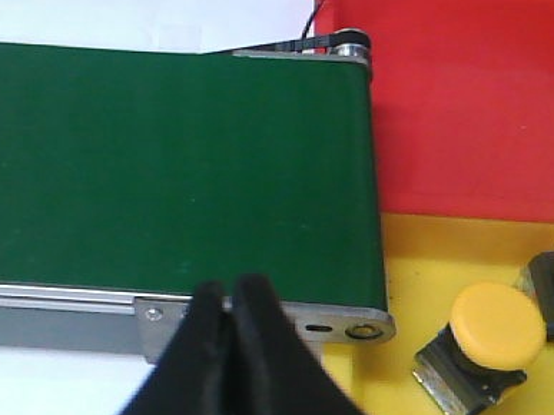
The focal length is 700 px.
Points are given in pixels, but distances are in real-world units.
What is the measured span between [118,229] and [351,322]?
4.54 inches

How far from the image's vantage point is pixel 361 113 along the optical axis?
1.236ft

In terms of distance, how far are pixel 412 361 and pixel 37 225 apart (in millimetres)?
200

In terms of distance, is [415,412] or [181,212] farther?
[415,412]

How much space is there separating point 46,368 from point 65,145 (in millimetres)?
115

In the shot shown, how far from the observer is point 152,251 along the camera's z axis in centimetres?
32.5

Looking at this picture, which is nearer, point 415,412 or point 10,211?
point 10,211

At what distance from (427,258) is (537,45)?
205 mm

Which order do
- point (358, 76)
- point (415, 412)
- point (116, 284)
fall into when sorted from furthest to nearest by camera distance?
1. point (358, 76)
2. point (415, 412)
3. point (116, 284)

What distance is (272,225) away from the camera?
336 mm

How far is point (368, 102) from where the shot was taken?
1.260 ft

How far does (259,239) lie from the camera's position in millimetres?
331

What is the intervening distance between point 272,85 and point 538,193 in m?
0.177

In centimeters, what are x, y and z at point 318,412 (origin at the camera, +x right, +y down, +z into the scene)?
(0.4, 2.2, 7.7)

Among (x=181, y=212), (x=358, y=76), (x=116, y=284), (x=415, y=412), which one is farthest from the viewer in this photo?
(x=358, y=76)

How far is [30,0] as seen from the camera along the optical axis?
1.686ft

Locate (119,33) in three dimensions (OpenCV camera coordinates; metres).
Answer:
(-0.115, -0.127, 0.499)

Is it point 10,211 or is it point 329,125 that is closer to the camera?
point 10,211

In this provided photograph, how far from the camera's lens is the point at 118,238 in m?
0.327

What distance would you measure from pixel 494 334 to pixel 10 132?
25.1 cm

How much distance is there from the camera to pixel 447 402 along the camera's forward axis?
0.350 m

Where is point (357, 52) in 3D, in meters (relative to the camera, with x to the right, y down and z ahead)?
(0.046, -0.089, 0.400)

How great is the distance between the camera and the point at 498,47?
506mm
